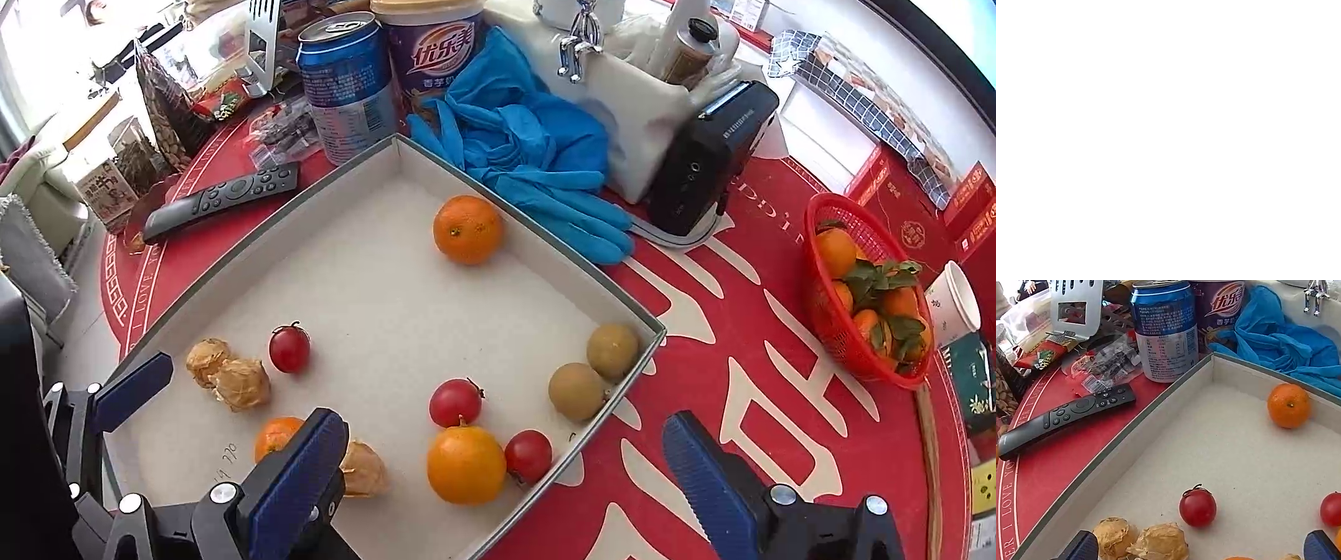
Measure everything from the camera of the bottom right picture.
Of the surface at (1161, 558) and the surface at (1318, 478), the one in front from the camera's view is the surface at (1161, 558).
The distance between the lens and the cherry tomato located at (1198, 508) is thirteen centimetres.
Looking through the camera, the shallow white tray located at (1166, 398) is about twenty centimetres away.
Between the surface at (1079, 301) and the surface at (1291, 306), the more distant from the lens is the surface at (1079, 301).
